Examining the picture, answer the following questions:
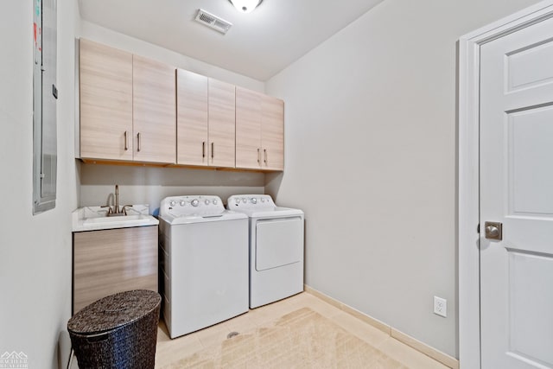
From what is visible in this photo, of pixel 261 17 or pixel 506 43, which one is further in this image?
pixel 261 17

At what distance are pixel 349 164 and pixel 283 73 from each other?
1.61 meters

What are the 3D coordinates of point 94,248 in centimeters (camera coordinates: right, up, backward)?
(-130, -46, -173)

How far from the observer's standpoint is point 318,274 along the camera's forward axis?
260cm

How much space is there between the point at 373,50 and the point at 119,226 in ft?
8.19

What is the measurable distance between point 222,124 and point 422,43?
187 centimetres

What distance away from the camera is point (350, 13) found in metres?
2.12

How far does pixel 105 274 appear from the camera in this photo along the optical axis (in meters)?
1.78

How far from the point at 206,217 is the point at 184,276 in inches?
19.8

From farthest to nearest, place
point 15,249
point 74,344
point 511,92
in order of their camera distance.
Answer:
point 511,92, point 74,344, point 15,249

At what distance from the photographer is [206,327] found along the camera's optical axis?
2.04m

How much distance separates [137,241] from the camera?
6.24 ft

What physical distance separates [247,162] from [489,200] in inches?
83.4

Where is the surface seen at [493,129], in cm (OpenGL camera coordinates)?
(128, 33, -142)

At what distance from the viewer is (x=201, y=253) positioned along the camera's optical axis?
2.03 meters

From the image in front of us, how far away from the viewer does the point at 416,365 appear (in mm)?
1598

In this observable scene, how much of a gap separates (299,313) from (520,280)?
1.62 meters

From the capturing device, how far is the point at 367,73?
210 cm

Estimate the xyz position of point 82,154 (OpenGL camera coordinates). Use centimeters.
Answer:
(-151, 24, -188)

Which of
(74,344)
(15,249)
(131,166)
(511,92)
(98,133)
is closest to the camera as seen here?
(15,249)

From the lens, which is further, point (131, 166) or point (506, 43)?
point (131, 166)

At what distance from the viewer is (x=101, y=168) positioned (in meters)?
2.33

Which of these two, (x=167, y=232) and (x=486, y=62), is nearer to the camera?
(x=486, y=62)
